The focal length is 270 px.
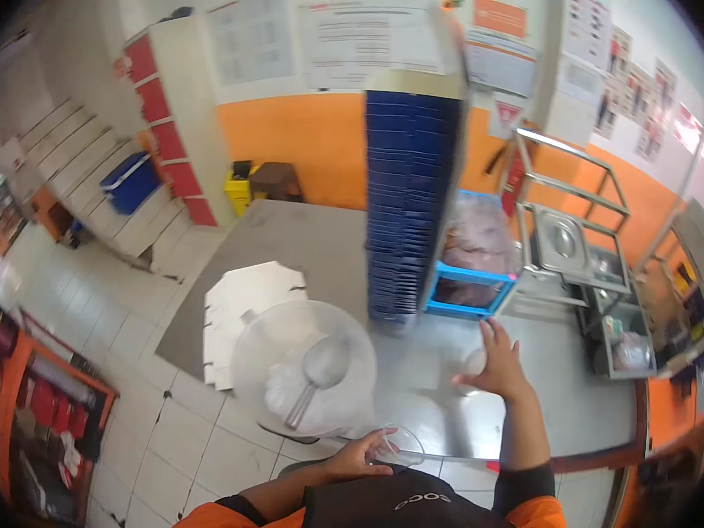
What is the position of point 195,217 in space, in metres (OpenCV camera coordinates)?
(-1.257, -0.378, 1.898)

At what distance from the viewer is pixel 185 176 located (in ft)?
5.348

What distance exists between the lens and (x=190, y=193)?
1766mm

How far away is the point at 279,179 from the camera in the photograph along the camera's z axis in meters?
1.811

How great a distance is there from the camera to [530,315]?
623 mm

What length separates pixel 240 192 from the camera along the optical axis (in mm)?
1766

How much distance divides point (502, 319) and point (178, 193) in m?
2.229

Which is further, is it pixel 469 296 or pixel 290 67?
pixel 290 67

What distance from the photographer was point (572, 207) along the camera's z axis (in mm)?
1273

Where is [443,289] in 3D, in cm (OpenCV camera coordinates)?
(23.4, 6.4, 66.0)

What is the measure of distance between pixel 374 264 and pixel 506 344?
282 millimetres

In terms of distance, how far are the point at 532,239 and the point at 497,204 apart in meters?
0.187

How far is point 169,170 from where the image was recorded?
1638 mm

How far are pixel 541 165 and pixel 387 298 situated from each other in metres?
1.255

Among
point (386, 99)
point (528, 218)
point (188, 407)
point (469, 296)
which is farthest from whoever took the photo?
point (188, 407)

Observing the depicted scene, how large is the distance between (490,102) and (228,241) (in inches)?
58.96

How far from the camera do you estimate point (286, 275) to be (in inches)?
29.32

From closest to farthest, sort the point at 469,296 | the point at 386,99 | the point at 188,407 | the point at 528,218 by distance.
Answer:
the point at 386,99
the point at 528,218
the point at 469,296
the point at 188,407

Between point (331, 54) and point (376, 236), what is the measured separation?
4.724ft

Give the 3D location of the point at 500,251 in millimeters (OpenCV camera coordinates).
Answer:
(350, -29, 568)

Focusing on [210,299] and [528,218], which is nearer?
[528,218]

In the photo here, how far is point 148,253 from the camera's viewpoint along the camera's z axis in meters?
1.822
